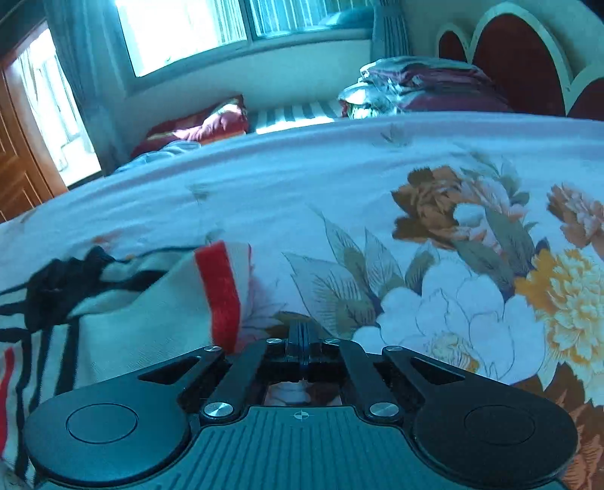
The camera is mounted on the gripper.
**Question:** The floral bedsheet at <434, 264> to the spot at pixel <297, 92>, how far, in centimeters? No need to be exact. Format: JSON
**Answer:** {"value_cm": 171}

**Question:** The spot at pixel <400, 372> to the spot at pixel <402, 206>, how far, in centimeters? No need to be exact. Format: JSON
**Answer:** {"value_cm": 18}

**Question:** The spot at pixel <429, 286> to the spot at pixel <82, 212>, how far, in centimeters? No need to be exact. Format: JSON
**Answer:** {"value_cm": 47}

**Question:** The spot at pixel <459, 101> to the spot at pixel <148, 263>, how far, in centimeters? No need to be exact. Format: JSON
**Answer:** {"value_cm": 89}

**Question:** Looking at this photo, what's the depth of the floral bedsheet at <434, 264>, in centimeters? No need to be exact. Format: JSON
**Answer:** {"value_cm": 18}

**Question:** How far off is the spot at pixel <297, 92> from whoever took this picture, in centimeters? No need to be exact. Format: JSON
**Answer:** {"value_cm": 152}

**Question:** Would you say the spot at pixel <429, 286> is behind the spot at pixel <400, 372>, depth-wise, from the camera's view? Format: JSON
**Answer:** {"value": true}

